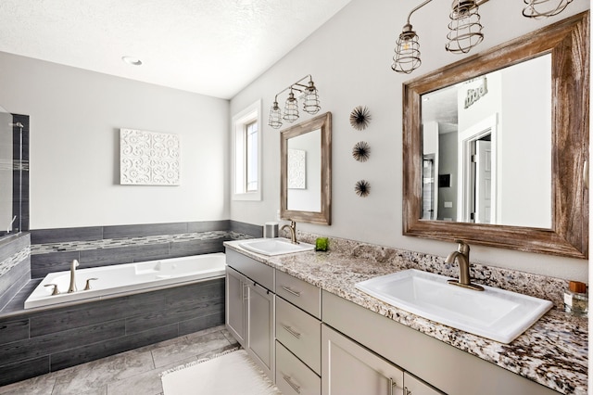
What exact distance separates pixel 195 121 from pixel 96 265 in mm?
2073

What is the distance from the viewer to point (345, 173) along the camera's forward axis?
2.03 m

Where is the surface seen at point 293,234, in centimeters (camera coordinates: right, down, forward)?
(-3, 32, 244)

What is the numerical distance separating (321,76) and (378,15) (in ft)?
2.03

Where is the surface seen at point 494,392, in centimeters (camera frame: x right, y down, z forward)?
(53, 52, 74)

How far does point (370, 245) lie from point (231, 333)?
165cm

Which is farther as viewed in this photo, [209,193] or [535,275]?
[209,193]

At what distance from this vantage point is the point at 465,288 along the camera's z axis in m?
1.19

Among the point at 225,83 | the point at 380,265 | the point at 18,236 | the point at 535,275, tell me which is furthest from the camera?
the point at 225,83

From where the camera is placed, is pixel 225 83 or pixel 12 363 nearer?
pixel 12 363

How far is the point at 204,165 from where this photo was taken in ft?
12.4

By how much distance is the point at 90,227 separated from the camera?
9.97 feet

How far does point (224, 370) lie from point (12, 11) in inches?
124

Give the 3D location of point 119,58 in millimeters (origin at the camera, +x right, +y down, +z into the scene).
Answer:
(-1771, -1390, 2756)

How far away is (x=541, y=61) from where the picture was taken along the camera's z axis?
1086mm

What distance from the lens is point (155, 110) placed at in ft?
11.1

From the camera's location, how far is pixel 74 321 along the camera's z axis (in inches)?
87.3

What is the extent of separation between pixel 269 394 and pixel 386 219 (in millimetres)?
1413

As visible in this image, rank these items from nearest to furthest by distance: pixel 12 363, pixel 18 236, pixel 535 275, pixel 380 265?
pixel 535 275, pixel 380 265, pixel 12 363, pixel 18 236

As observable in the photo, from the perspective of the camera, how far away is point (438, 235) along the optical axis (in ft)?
4.66

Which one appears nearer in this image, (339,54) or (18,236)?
(339,54)

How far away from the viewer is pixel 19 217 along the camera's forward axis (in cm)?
270

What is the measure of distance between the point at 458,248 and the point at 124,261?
3.40 meters
